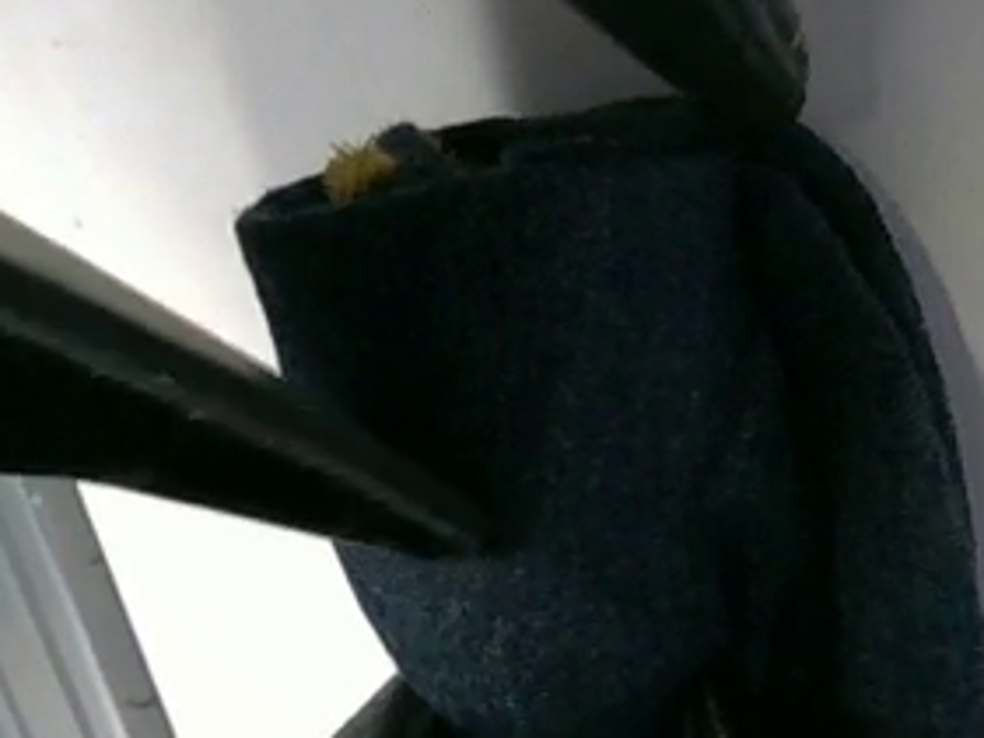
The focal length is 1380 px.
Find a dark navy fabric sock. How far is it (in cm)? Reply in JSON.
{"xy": [639, 323], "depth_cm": 11.3}
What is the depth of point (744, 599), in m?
0.12
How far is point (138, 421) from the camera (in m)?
0.07
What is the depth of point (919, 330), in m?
0.12
